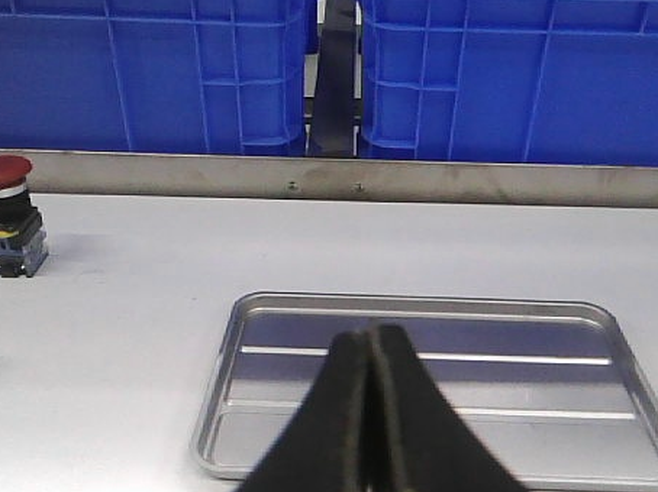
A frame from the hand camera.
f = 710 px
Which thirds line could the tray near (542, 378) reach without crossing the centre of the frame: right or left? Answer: right
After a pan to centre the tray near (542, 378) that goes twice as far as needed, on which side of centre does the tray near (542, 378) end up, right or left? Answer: left
